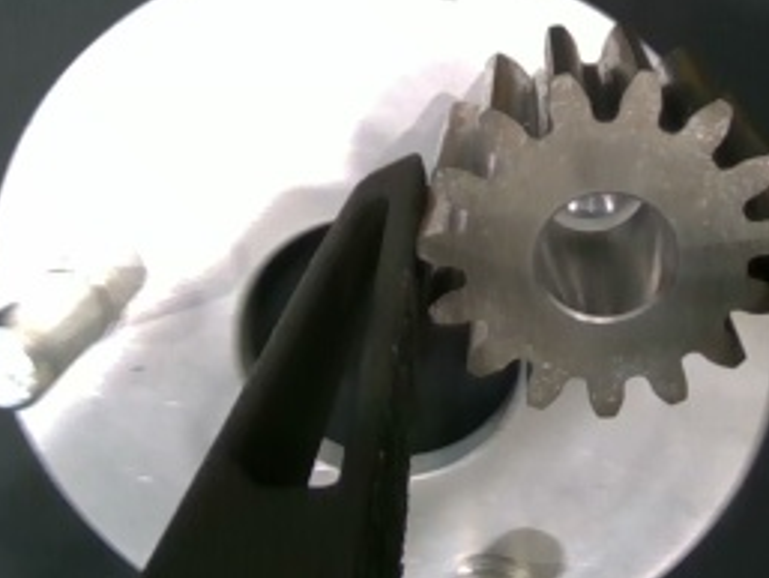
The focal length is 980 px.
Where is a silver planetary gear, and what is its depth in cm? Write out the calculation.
Position in the image: (564, 265)
Opposite edges: (449, 131), (735, 333)
Apparent size = √((735 - 449)² + (333 - 131)²) = 350 px
Real size ≈ 3.8 cm
Depth = focal length × real size / apparent size = 980 × 3.8 / 350 = 10.6 cm
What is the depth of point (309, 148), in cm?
15.9
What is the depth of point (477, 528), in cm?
18.3
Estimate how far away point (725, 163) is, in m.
0.104
